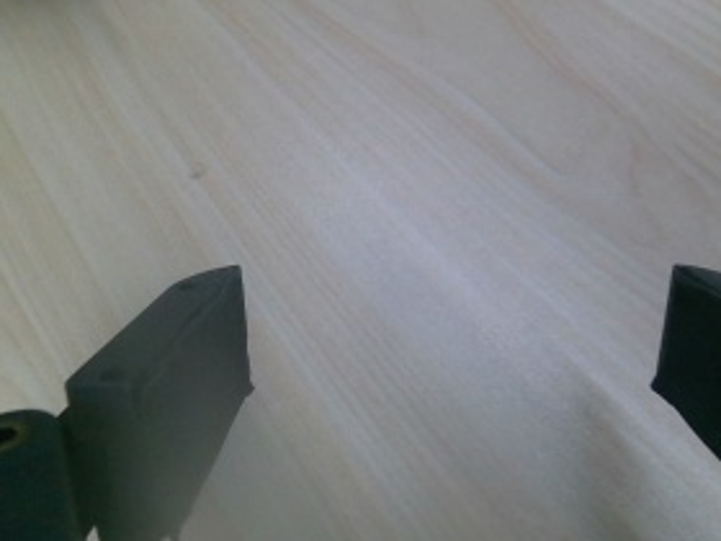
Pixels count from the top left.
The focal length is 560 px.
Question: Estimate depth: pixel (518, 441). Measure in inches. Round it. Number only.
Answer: 5

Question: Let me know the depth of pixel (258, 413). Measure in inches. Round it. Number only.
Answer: 6

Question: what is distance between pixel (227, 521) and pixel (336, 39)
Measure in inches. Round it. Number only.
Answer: 6

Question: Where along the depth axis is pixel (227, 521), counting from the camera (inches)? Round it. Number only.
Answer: 5

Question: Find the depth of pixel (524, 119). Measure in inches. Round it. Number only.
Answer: 7

